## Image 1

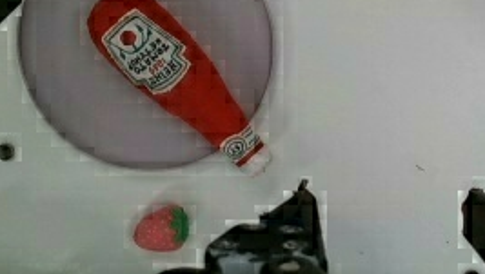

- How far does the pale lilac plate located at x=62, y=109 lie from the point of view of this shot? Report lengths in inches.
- Roughly 20.8 inches.
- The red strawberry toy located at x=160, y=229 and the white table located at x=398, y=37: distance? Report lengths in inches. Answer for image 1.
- Roughly 11.6 inches.
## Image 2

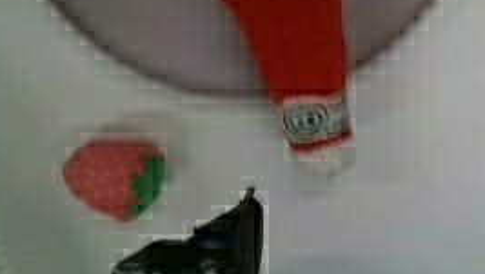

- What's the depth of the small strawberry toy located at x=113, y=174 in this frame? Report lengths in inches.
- Roughly 10.7 inches.
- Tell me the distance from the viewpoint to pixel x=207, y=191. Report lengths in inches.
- Roughly 11.3 inches.
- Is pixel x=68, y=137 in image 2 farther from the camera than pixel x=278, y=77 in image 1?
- No.
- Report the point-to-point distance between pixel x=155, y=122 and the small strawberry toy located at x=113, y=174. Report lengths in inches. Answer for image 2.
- Roughly 1.4 inches.
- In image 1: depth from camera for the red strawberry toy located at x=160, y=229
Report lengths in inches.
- Roughly 21.1 inches.
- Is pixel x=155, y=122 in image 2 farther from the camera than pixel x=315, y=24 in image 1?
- No.
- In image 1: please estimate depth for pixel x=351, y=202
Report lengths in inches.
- Roughly 21.4 inches.
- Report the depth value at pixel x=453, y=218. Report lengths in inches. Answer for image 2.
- Roughly 10.9 inches.
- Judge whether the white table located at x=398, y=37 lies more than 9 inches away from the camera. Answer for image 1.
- Yes.
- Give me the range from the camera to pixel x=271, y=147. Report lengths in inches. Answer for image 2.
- Roughly 11.3 inches.
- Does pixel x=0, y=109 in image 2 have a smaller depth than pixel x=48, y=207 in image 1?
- Yes.
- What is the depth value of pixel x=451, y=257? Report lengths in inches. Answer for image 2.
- Roughly 10.8 inches.
